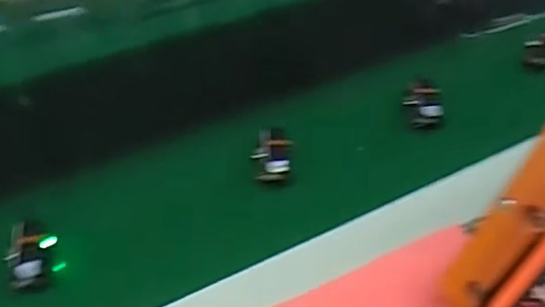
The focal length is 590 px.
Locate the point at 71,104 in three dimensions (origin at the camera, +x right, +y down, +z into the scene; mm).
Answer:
(-223, -54, 659)

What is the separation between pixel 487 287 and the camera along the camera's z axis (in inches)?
11.66

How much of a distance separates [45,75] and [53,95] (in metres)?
0.026

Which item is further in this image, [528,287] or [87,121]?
[87,121]

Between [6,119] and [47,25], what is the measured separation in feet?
0.353

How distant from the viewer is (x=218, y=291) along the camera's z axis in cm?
38.3

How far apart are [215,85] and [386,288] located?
1.415ft

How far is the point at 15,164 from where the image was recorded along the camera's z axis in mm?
639

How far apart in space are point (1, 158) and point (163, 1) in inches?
9.39

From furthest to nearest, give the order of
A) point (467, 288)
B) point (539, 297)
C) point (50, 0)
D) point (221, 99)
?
point (221, 99)
point (50, 0)
point (467, 288)
point (539, 297)

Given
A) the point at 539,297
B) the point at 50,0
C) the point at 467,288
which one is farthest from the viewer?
the point at 50,0

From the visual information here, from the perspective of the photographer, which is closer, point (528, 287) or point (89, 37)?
point (528, 287)

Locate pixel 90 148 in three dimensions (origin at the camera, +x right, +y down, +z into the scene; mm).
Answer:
(-210, -6, 688)

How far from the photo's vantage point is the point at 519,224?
28.5 cm

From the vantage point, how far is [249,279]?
0.389 metres

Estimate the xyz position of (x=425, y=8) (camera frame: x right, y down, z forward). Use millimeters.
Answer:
(167, -159, 651)

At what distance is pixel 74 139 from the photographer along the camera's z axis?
0.674m

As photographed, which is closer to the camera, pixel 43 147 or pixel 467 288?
pixel 467 288

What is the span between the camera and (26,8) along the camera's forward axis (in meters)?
0.579

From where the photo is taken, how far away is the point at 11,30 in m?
0.581

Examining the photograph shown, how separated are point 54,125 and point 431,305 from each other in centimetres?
46.6

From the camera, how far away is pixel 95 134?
2.255 feet
